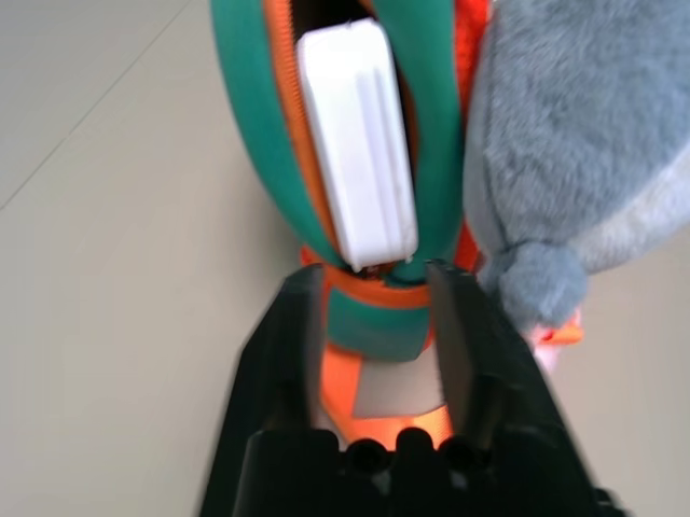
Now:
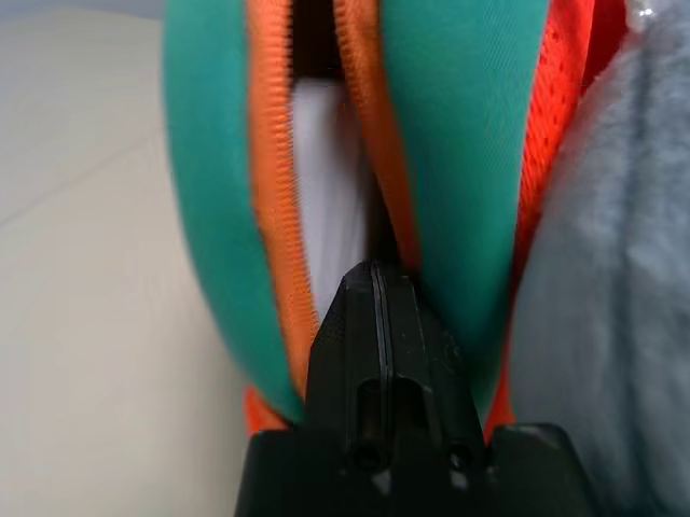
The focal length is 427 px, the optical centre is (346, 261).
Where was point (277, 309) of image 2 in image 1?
[303, 193]
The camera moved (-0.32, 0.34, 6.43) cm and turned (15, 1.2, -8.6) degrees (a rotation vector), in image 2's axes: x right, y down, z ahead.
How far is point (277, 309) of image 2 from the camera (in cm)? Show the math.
Same point in image 1: (303, 193)
Lens distortion: small
Without the rotation = (303, 193) rotated by (-15, -1.2, 8.6) degrees = (297, 299)
Shift in x = 297 - 277 = 20 px
Pixels from centre = 297 - 346 = -49 px
Depth = (focal length * move right - pixels from centre * move ahead) / shift = (427 * (-0.32) - (-49) * 6.43) / 20 = (-136.64 - (-315.07)) / 20 = 178.43 / 20 = 8.9 cm
